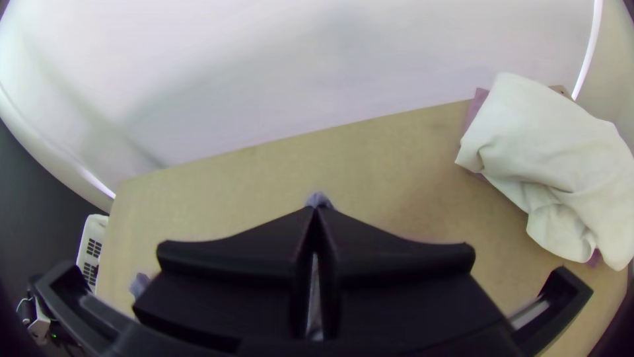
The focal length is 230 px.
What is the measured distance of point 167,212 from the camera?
0.374 metres

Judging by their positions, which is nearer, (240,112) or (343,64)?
(343,64)

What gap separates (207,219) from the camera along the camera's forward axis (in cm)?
32.9

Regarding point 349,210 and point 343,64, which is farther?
point 343,64

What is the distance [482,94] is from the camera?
0.847 ft

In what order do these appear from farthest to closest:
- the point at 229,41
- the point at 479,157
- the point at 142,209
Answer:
the point at 142,209
the point at 229,41
the point at 479,157

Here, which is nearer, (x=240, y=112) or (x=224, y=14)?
(x=224, y=14)

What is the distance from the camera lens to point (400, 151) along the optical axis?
0.919 feet

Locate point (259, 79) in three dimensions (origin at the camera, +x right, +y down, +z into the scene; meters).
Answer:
(-0.102, -0.126, 0.373)

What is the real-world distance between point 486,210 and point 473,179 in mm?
42

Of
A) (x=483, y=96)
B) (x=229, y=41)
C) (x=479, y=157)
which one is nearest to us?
(x=479, y=157)

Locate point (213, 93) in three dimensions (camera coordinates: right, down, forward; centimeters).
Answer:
(-19.9, -11.1, 39.3)

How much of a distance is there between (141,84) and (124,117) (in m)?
0.155

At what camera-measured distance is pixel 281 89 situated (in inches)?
15.41

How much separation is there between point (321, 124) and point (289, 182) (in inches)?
7.09

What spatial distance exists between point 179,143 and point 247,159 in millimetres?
278

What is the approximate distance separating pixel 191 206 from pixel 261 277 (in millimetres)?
397

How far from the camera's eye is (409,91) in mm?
385

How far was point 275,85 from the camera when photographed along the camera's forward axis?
1.260ft

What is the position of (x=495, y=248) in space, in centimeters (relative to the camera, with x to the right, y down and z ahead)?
(19.0, 10.4, 16.9)

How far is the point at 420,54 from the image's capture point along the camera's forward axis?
324 millimetres

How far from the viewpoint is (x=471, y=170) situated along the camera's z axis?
7.56 inches

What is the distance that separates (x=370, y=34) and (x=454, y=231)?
29.1 cm
